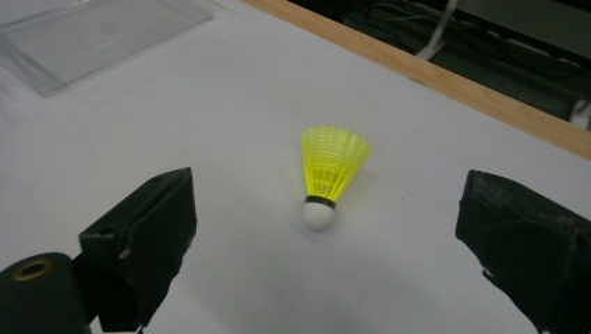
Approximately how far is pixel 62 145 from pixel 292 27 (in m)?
0.340

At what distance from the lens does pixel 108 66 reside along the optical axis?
1.187 feet

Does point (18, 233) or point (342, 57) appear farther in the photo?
point (342, 57)

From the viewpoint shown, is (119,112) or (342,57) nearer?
(119,112)

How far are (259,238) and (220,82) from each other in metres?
0.207

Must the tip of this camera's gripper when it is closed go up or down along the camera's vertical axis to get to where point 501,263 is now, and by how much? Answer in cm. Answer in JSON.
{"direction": "down", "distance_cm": 1.8}

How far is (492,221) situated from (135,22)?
19.38 inches

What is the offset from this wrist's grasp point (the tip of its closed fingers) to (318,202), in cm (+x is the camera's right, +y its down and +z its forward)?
(1.0, 2.2, 13.1)

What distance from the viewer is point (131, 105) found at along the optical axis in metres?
0.327

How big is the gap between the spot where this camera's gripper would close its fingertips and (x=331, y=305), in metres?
0.148

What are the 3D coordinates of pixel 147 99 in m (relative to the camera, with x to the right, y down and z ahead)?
(-0.164, -0.075, 0.334)

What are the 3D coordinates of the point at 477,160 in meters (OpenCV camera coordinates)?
(0.198, -0.006, 0.328)

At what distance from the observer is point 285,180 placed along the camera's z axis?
0.288 meters

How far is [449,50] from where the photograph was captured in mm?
1791

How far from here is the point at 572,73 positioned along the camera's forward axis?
1.748m

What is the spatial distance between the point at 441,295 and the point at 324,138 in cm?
15.5

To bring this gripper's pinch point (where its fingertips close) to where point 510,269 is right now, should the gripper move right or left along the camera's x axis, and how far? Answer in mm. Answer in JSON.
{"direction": "right", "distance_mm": 43}

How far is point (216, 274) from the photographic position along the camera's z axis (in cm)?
22.9

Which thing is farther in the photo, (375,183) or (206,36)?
(206,36)

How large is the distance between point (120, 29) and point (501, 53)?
6.886ft

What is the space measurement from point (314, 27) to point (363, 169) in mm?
300

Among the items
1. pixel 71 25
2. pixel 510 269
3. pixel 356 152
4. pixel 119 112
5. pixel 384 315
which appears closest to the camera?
pixel 510 269

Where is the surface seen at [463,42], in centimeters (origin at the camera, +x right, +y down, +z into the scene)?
(104.3, -77.1, 186.3)

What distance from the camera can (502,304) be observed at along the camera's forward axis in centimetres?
23.5

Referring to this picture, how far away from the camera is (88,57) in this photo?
36.7 centimetres

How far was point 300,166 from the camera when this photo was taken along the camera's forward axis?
0.300 m

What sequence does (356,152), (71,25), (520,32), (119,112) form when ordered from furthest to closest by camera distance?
(520,32) → (71,25) → (119,112) → (356,152)
